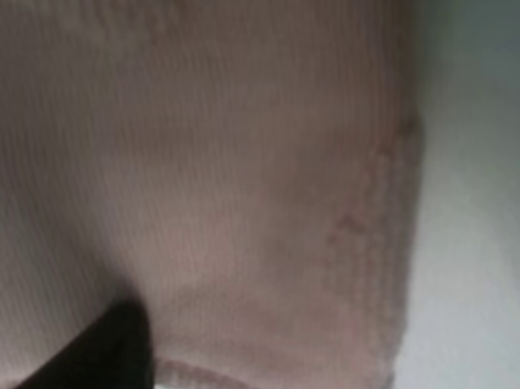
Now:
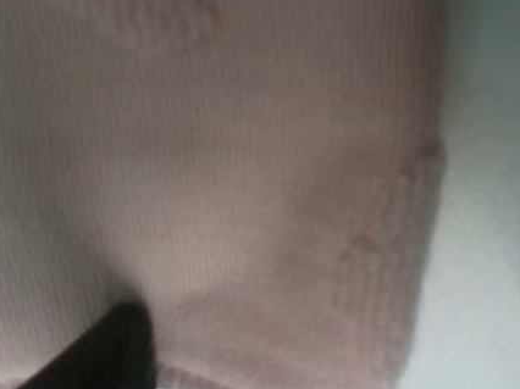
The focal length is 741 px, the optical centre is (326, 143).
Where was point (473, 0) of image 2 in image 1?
out of view
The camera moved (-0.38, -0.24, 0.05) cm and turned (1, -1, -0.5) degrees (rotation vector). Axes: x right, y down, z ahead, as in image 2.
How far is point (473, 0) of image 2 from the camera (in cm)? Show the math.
Match in image 1: out of view, so can't triangulate
Estimated depth: about 9.3 cm
